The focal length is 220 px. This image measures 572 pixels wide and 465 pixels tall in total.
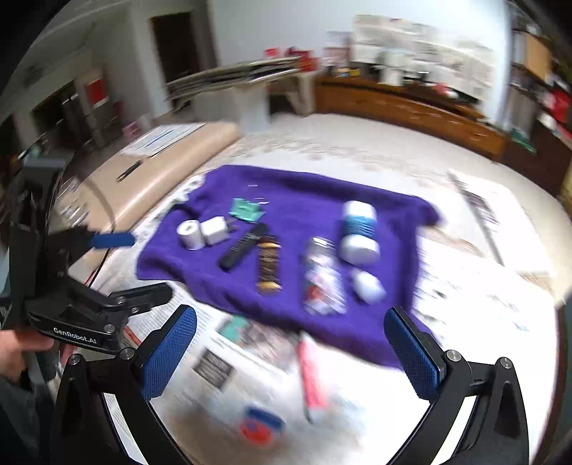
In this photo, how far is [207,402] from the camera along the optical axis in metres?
0.164

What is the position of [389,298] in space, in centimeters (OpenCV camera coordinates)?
(10.8, 5.9, 21.7)

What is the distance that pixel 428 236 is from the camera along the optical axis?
0.273 m

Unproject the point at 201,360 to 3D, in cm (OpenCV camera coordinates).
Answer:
(-9.3, 12.0, 19.3)

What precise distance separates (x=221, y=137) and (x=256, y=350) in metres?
0.494

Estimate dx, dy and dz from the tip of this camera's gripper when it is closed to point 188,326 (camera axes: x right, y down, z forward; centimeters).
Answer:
(-5.3, 0.5, -3.2)

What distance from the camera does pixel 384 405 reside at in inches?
5.89

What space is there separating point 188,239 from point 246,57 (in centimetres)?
281.9

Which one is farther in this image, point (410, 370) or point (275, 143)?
point (275, 143)

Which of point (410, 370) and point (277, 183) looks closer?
point (410, 370)

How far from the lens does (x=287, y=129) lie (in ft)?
5.300

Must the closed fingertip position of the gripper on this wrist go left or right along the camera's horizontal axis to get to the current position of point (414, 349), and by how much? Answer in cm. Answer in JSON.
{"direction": "right", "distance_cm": 5.0}

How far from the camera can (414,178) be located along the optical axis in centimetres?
36.6

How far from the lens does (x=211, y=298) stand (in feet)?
0.726

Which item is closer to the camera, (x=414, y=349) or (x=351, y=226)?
(x=414, y=349)

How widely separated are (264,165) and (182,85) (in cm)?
141.9

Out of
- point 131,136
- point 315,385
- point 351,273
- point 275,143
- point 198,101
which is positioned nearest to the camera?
point 315,385

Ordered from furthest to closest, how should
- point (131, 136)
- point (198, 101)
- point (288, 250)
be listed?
point (131, 136) > point (198, 101) > point (288, 250)

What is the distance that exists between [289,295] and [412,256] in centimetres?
14.5

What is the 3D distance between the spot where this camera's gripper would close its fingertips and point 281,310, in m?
0.064

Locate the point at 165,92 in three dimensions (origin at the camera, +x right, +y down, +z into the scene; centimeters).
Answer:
(-199.3, -242.1, 246.5)

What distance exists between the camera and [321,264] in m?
0.212

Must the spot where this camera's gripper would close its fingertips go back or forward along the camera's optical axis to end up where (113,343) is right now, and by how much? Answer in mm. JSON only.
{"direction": "back", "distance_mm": 41}

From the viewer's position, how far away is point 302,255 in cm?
26.5

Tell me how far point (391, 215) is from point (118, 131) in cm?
474.0

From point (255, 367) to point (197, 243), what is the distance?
17.8 centimetres

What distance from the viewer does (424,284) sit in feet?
0.742
